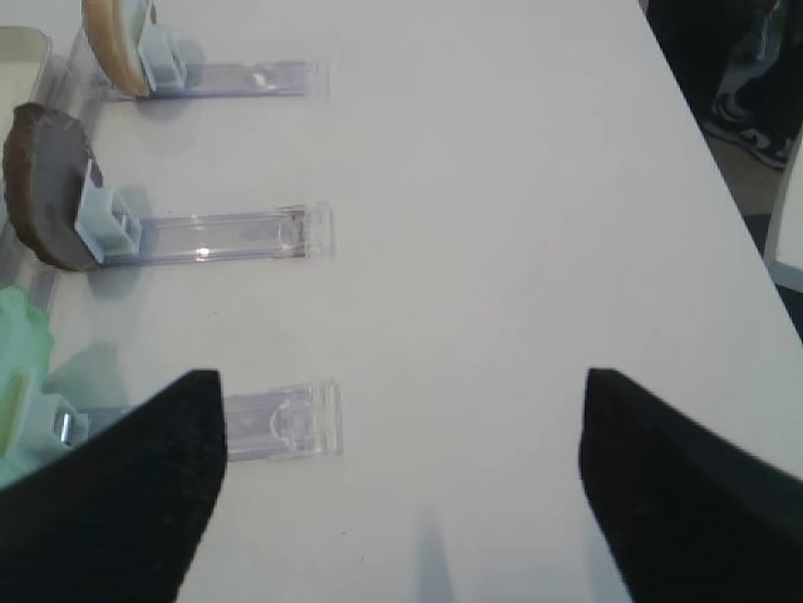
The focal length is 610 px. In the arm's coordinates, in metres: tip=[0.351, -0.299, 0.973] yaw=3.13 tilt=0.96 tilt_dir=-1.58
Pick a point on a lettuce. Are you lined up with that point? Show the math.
Lettuce: pixel (19, 378)
Going straight down, the gripper lands at: (399, 569)
Offset right in the picture ≈ -0.176 m
Offset up in the picture ≈ 0.072 m
Picture right, in the arm's axes = (cos(yaw), sin(yaw)) = (cos(3.13), sin(3.13)) = (-1.000, 0.012)
Picture up, in the arm's axes = (-sin(yaw), cos(yaw)) = (-0.012, -1.000)
Move = offset right · picture right + offset up · picture up = -0.176 · (-1.000, 0.012) + 0.072 · (-0.012, -1.000) = (0.175, -0.074) m
New position = tip + move = (0.351, -0.299) + (0.175, -0.074) = (0.526, -0.373) m
Distance to move = √(0.175² + (-0.074)²) = 0.190 m
Lined up (within 0.02 m)? 0.190 ≥ 0.02, so no
